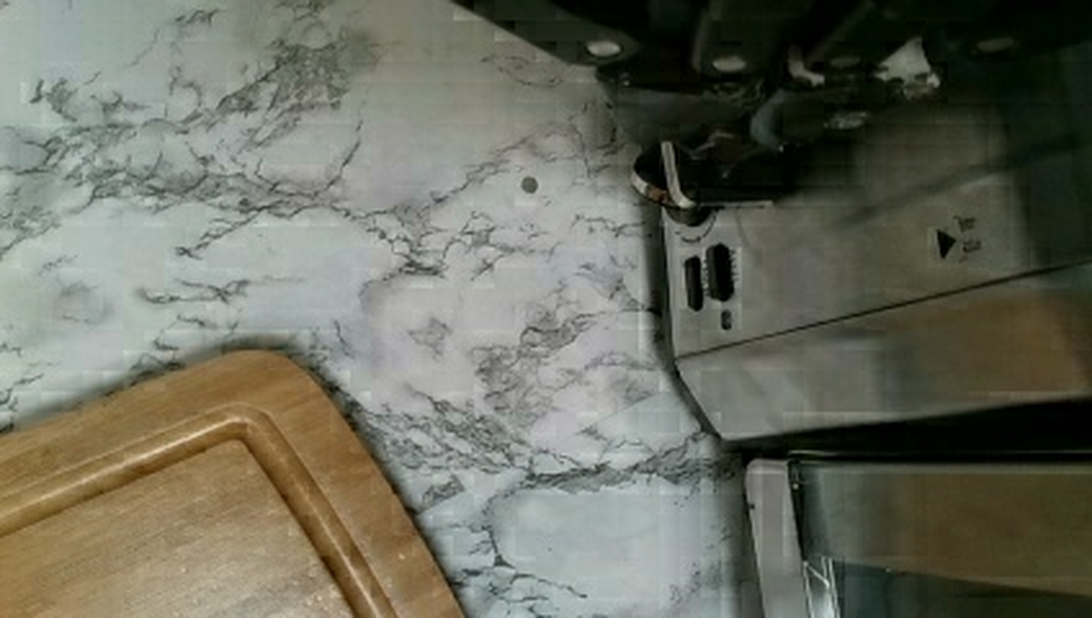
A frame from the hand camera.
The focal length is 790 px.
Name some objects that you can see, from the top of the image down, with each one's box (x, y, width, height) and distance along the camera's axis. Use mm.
stainless steel appliance: [458, 0, 634, 618], 167 mm
wooden cutting board: [0, 353, 461, 265], 220 mm

